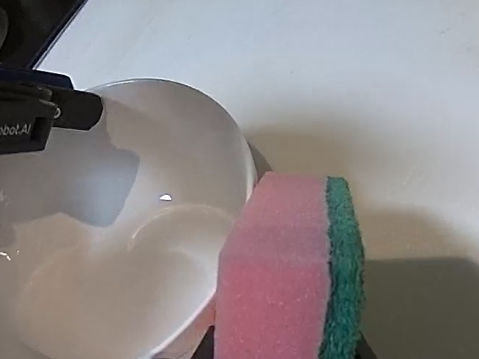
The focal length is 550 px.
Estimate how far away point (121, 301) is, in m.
0.270
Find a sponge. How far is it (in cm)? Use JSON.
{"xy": [290, 297], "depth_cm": 10.6}
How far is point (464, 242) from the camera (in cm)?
25.9
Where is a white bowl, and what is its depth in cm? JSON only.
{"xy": [82, 250], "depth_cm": 28.2}
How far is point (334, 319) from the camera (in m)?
0.106
